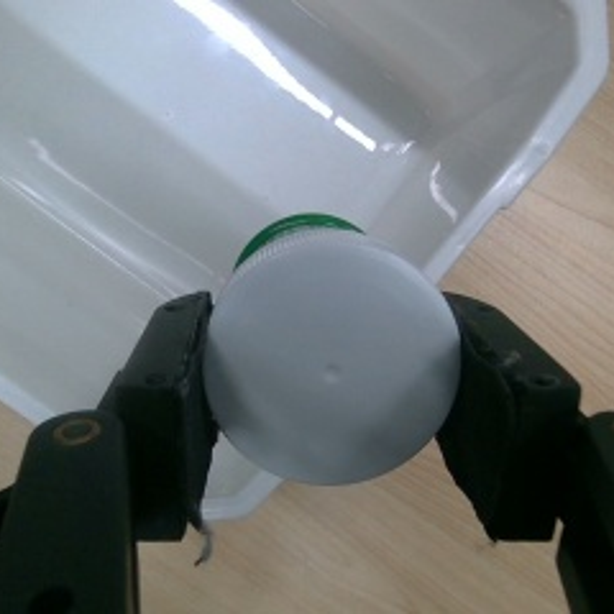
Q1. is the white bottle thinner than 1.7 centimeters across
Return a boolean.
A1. false

